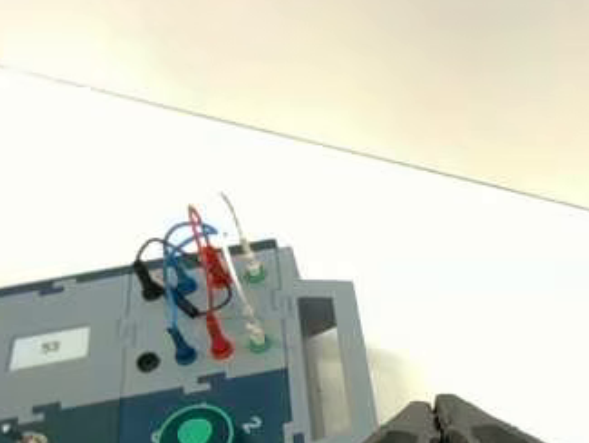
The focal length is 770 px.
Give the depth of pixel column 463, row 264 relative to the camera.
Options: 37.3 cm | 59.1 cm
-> 59.1 cm
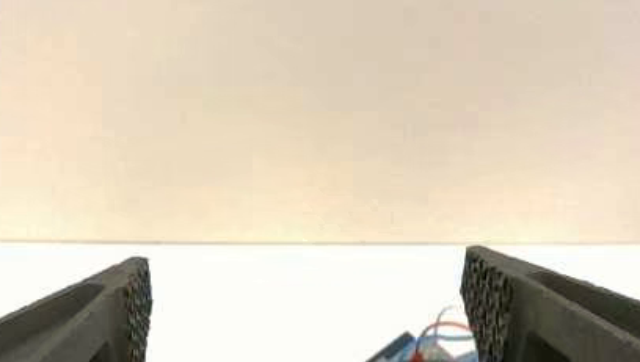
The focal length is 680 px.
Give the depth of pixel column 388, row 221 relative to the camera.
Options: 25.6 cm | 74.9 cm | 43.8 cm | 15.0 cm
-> 74.9 cm
